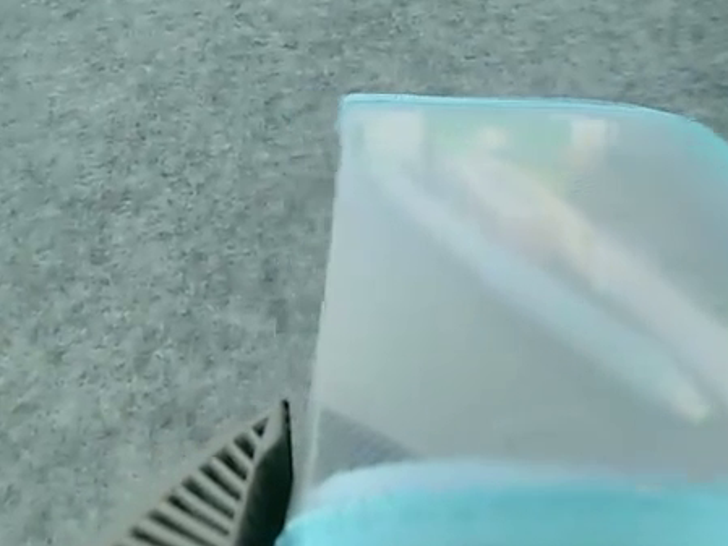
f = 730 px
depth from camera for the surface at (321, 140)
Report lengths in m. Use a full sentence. Looking through the camera, the surface at (321, 140) is about 0.281 meters away.
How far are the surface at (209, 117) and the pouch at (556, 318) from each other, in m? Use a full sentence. The segment joining the surface at (209, 117) and the pouch at (556, 318) has a length of 0.160 meters.
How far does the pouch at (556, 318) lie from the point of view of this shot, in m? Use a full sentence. In camera coordinates, the pouch at (556, 318) has a depth of 0.217 meters.
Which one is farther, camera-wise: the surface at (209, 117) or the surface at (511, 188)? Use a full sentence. Between the surface at (209, 117) and the surface at (511, 188), the greater distance from the camera belongs to the surface at (209, 117).
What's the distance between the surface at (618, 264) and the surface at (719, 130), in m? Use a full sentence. In the real scene, the surface at (618, 264) and the surface at (719, 130) are separated by 0.085 meters, point to point.
